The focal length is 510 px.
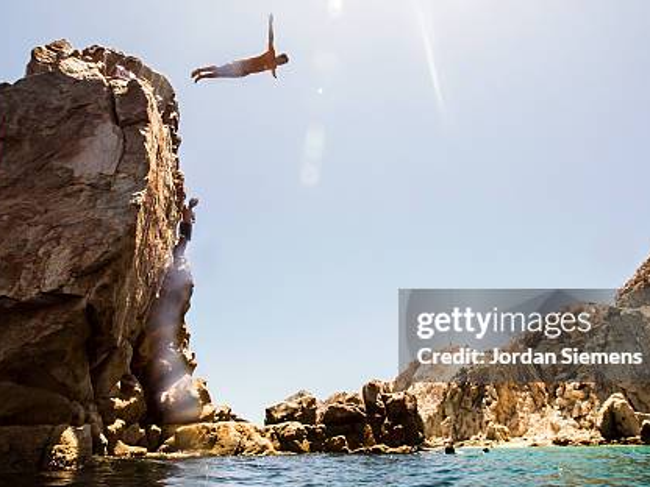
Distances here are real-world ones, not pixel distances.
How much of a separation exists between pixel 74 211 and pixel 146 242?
14.0 ft

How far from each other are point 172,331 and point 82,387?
14401 millimetres

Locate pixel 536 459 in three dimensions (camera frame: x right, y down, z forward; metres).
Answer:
(15.40, 15.75, 38.15)

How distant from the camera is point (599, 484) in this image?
17458mm

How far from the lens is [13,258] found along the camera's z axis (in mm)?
20350

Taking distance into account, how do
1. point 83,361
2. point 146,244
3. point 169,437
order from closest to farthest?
point 83,361, point 146,244, point 169,437

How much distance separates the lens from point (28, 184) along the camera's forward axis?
23.0 meters

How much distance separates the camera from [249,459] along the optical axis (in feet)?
101

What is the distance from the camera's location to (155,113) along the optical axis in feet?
93.2

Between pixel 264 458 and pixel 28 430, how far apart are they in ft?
59.0

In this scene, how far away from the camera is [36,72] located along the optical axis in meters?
27.8

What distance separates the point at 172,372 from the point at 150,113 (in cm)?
1781

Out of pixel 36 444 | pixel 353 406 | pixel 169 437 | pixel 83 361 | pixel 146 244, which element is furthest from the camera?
pixel 353 406

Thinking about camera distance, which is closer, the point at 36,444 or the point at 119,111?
the point at 36,444

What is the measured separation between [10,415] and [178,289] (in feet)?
59.7

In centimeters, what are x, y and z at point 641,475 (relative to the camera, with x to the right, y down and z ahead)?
(1252, 918, 2086)

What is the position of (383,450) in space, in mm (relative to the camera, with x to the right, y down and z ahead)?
(4964, 17679, 44411)

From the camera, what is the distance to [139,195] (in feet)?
74.5

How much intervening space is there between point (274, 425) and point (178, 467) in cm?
2321

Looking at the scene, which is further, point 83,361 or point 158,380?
point 158,380

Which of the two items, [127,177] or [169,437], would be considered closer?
[127,177]

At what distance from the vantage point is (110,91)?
26191mm

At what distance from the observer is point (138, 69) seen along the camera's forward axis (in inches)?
1375
